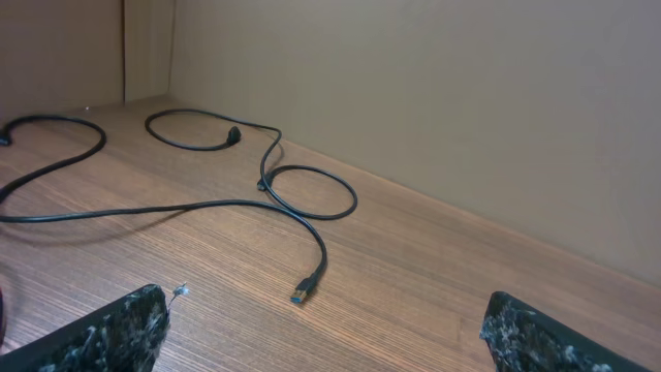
Input: Is the separation between pixel (x=107, y=129) and the camera under 20 cm?
Output: no
Input: How far is pixel (x=280, y=330) from pixel (x=101, y=171)?
Output: around 31.1 cm
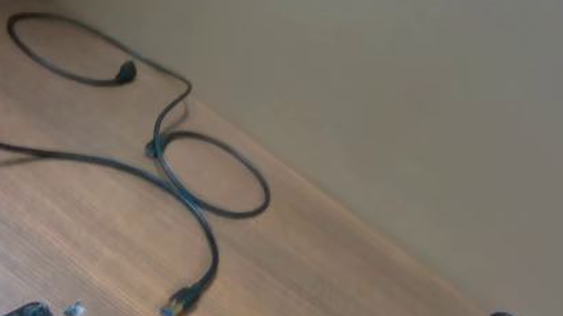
Input: Is the separation between pixel (x=407, y=61) and the camera under 100 cm?
Output: yes
Input: How far is pixel (x=77, y=48) from pixel (x=167, y=206)?
Output: around 29.1 cm
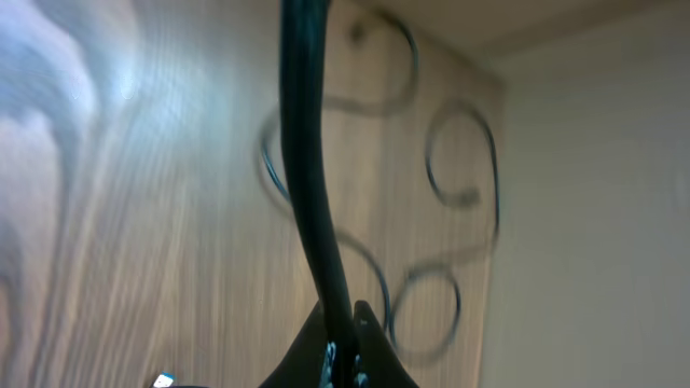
Input: Is the separation between pixel (x=247, y=347) and the camera under 81 cm?
Output: yes
Input: How far is pixel (x=78, y=315) from pixel (x=183, y=246)?
Output: around 9.4 cm
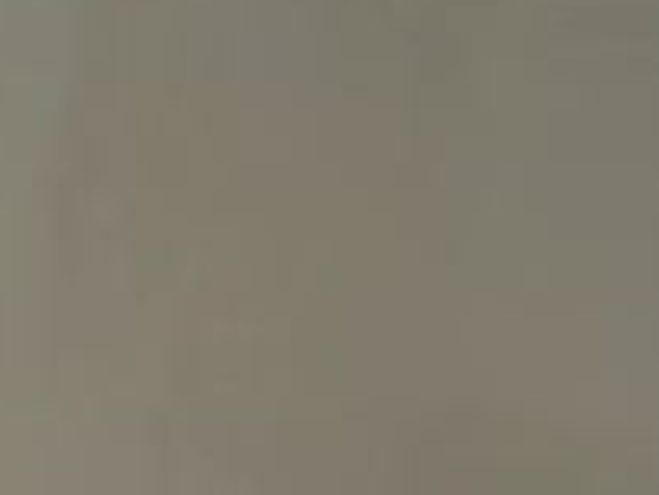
Input: Is the separation between pixel (x=195, y=312) and the camera under 82 cm?
Output: yes
Input: How far is pixel (x=405, y=79) from pixel (x=457, y=389)?
Output: around 13.0 cm
